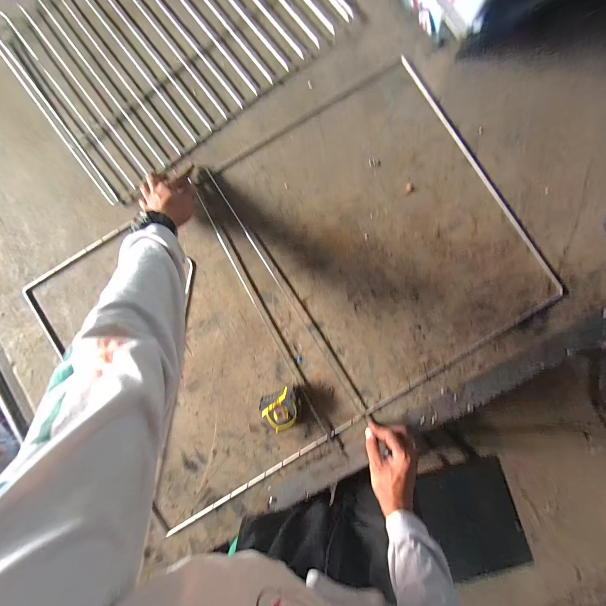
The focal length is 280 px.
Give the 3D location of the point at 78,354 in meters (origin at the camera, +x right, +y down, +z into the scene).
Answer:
(-0.194, 0.044, 0.243)

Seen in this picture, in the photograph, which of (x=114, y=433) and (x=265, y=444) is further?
(x=265, y=444)

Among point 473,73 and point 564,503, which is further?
point 564,503

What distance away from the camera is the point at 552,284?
0.524m

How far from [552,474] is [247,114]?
1.817m

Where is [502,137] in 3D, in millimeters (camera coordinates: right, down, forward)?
(388, -322, 545)

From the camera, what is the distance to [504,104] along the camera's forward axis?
0.547 m

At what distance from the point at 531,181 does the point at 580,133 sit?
0.115 metres

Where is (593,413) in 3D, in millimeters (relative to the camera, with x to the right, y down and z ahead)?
(1304, 495, 1262)

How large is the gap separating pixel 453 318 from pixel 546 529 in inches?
55.50

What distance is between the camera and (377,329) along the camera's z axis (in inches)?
21.20

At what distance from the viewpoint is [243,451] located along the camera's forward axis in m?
0.534

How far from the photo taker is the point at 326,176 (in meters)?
0.552

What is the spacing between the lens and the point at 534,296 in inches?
20.71

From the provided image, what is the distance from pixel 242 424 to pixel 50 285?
1.557ft

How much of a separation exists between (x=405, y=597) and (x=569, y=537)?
1506 mm

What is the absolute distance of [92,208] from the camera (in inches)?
22.58

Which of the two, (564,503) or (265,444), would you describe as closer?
(265,444)

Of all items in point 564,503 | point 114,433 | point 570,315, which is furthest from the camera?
point 564,503

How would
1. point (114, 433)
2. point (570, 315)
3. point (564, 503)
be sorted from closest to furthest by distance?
1. point (114, 433)
2. point (570, 315)
3. point (564, 503)

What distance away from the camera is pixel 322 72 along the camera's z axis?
567 mm

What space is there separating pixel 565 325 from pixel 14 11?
1304 millimetres

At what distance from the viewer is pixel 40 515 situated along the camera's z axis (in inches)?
5.73
